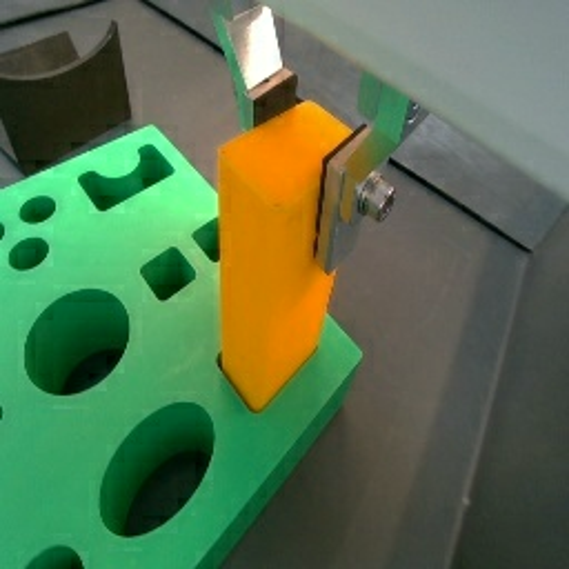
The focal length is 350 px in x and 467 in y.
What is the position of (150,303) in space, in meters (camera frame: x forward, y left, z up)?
(0.206, 0.076, -0.007)

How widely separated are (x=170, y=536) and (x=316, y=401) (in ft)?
0.282

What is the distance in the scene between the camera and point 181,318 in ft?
0.668

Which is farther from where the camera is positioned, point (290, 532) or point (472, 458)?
point (472, 458)

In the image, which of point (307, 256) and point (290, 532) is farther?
point (290, 532)

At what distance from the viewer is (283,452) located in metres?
0.172

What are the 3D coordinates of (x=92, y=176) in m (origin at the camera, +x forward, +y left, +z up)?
(0.259, 0.139, 0.062)

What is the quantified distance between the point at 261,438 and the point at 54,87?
300 millimetres

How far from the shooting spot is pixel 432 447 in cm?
23.6

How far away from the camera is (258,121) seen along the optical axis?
0.132 m

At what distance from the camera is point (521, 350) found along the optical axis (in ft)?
0.876

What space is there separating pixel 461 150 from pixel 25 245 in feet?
1.316

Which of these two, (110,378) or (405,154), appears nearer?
(110,378)

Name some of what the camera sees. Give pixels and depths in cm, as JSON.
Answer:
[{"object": "orange-yellow bar", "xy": [278, 270], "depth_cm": 12.6}, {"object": "green block", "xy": [192, 358], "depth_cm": 19.2}]

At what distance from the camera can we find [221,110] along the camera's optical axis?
1.358 ft

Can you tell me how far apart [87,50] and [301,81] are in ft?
0.912

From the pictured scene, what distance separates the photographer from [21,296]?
0.197m

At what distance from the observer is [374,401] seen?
0.248 meters
